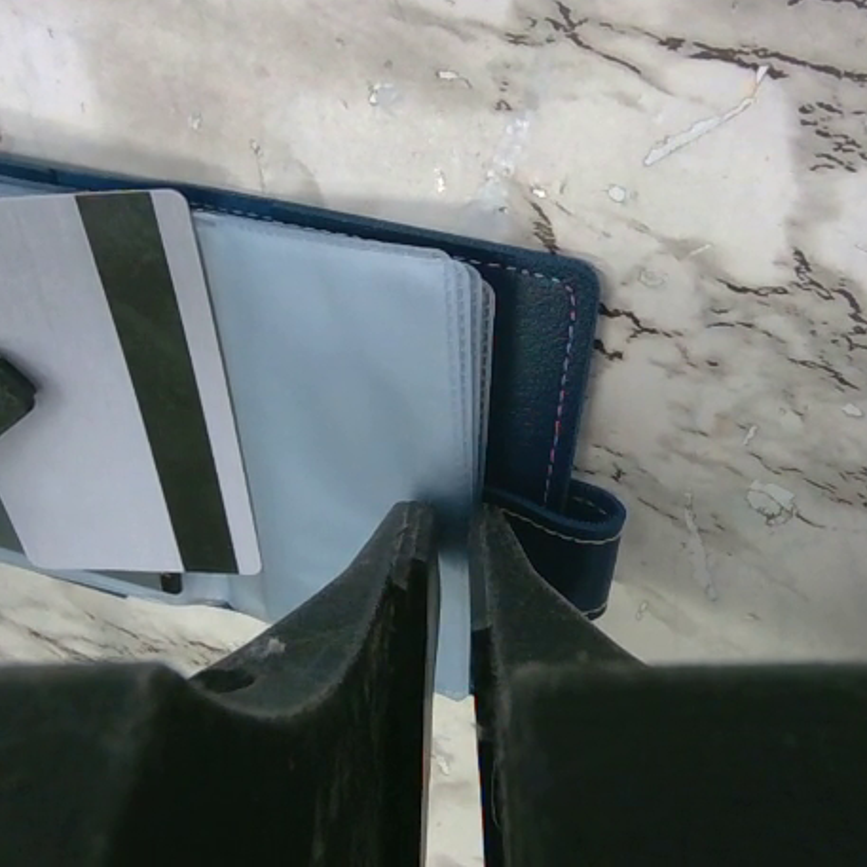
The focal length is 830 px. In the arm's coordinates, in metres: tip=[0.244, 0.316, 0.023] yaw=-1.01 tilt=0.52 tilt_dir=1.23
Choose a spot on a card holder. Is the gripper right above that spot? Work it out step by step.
Card holder: pixel (564, 515)
Going straight down, the gripper lands at: (475, 488)
Error right in the picture ≈ 0.019 m
Error up in the picture ≈ 0.001 m
Picture right, in the arm's axes = (cos(yaw), sin(yaw)) = (cos(-1.01), sin(-1.01)) = (0.532, -0.847)
Picture up, in the arm's axes = (-sin(yaw), cos(yaw)) = (0.847, 0.532)
Move = error right · picture right + error up · picture up = 0.019 · (0.532, -0.847) + 0.001 · (0.847, 0.532) = (0.011, -0.016) m
Target = tip + move = (0.244, 0.316) + (0.011, -0.016) = (0.255, 0.300) m
Distance to move = √(0.011² + (-0.016)²) = 0.019 m
Lined up (within 0.02 m)? 0.019 < 0.02, so yes
